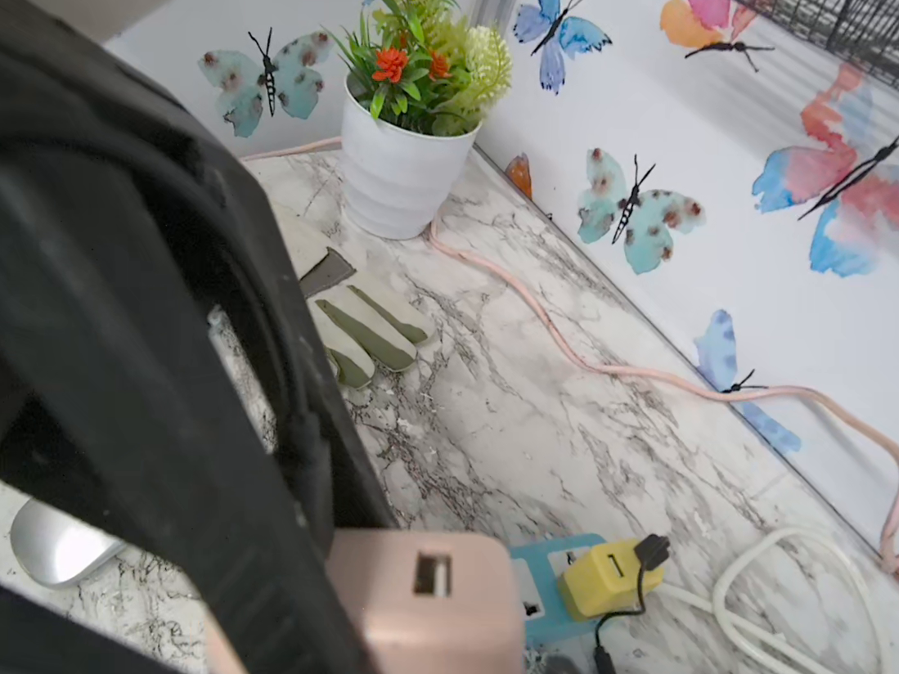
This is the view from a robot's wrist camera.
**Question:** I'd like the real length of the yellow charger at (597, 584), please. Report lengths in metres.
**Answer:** 0.058 metres

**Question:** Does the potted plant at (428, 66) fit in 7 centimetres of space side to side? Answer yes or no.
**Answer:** No

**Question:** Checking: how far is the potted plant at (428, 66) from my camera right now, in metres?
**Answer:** 0.439 metres

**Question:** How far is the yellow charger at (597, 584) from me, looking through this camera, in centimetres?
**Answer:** 29.7 centimetres

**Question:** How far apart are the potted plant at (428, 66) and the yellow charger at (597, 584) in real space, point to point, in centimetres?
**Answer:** 37.5 centimetres

